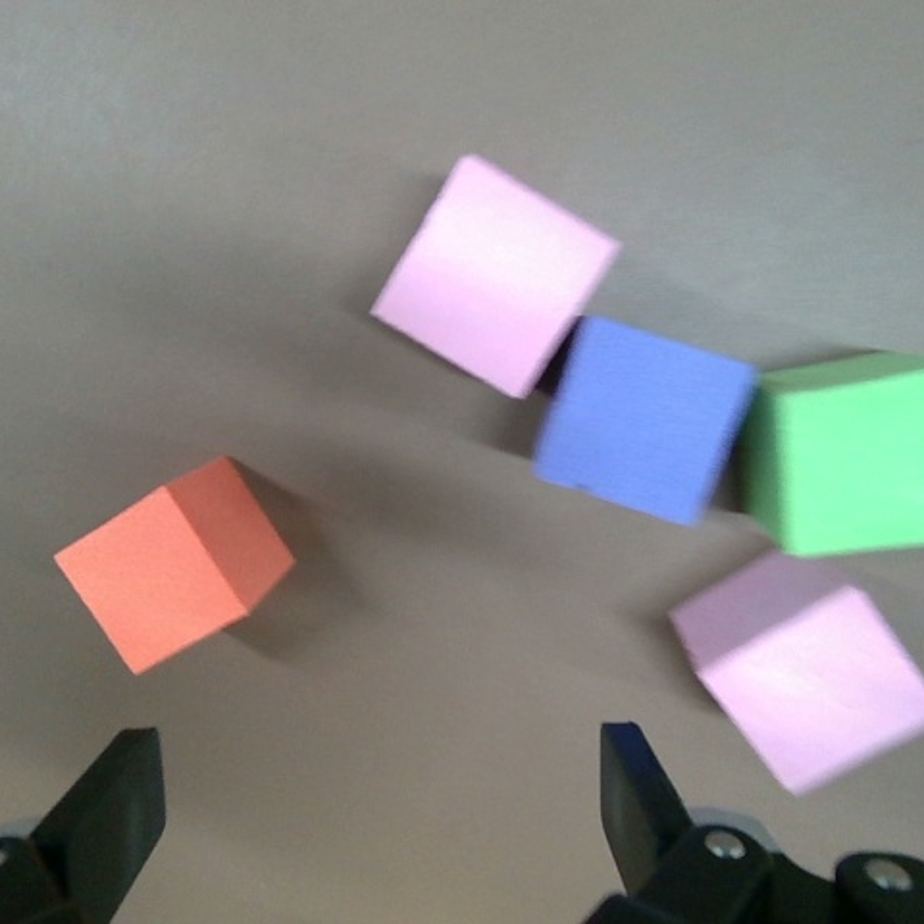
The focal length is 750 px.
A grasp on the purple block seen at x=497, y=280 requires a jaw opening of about 6.0cm.
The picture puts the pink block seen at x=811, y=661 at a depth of 26.6cm.
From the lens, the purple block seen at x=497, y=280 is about 25.4cm away.
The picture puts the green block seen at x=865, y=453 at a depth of 24.9cm.
